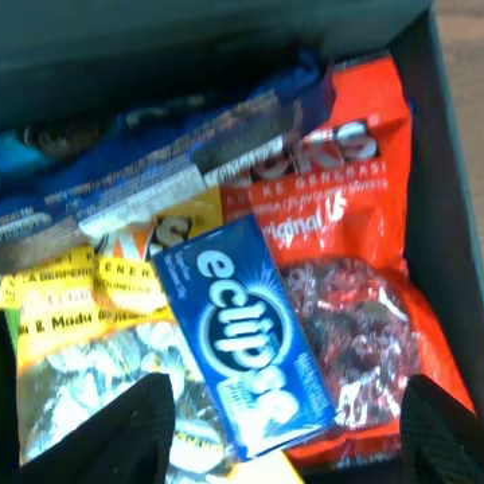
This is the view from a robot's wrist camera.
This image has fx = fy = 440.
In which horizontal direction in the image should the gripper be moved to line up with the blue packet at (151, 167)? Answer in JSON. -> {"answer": "left"}
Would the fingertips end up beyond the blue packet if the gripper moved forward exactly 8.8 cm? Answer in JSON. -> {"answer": true}
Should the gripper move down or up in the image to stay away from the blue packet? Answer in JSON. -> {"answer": "down"}
